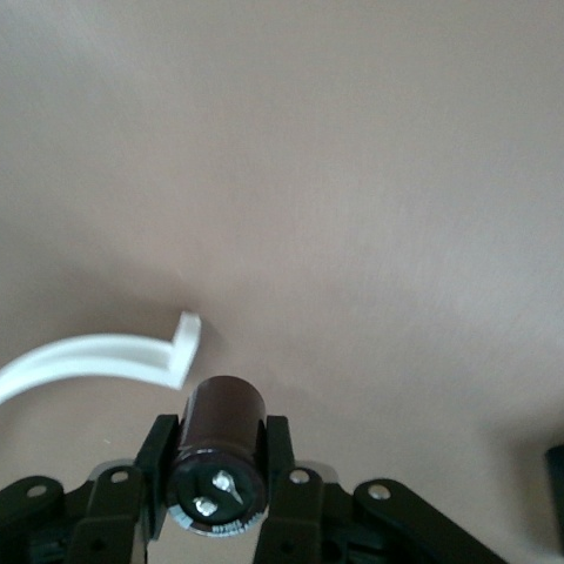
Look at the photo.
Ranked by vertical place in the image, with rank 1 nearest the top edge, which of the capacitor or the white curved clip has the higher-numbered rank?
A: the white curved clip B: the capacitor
B
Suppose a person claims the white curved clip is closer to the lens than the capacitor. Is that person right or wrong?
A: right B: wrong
B
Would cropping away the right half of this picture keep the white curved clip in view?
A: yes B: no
A
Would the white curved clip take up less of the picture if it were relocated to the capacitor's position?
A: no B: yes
A
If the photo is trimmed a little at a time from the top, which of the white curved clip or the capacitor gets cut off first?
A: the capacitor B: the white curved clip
B
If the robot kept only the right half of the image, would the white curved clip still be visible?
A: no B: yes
A
